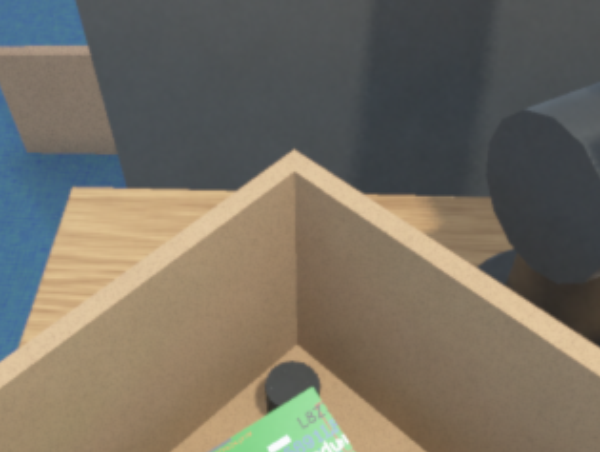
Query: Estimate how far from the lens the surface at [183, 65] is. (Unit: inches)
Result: 27.6 inches.
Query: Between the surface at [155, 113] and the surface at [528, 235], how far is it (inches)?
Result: 17.8 inches.
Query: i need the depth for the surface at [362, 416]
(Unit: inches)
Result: 18.6 inches.
